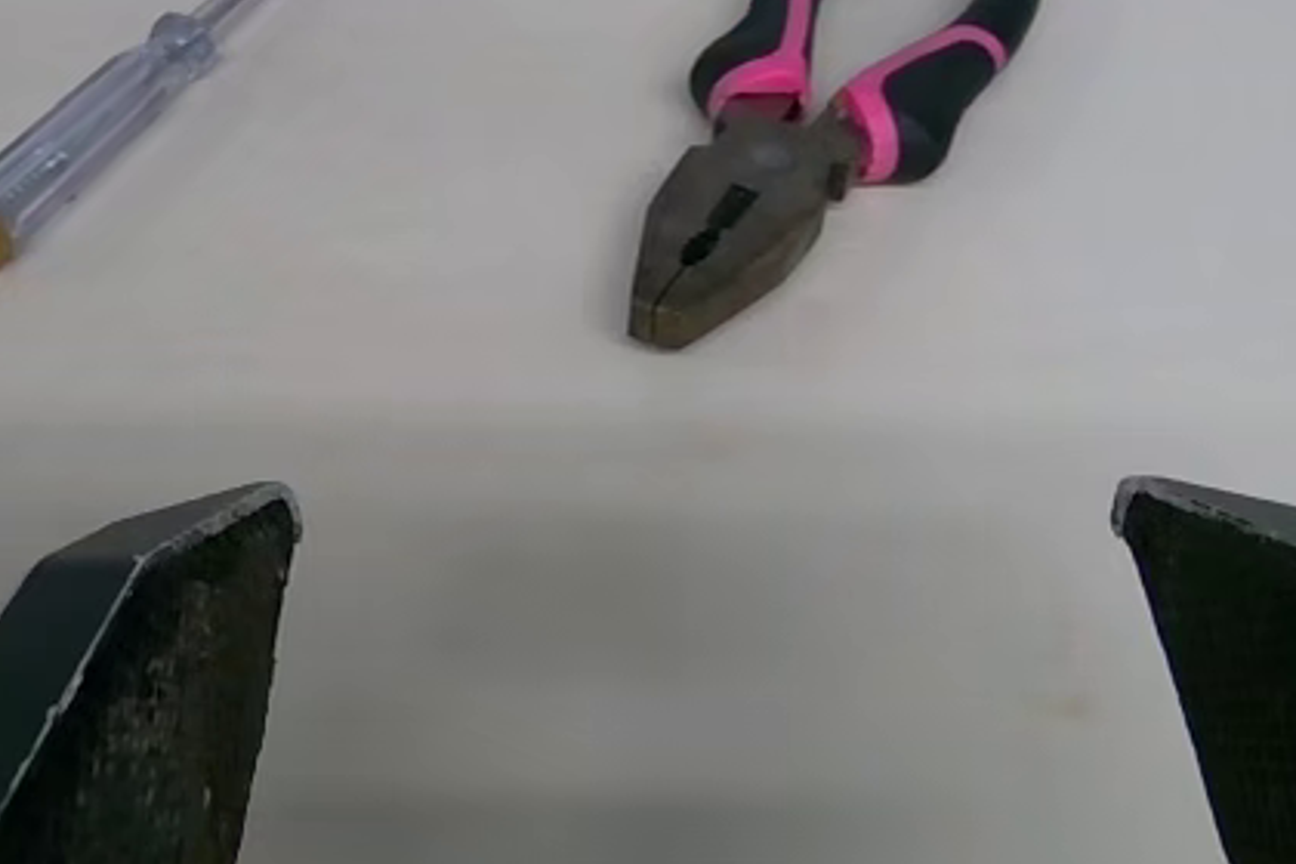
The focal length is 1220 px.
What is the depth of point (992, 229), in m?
0.219
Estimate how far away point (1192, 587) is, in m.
0.091
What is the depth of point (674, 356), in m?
0.196
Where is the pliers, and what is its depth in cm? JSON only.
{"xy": [735, 217], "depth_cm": 19.7}
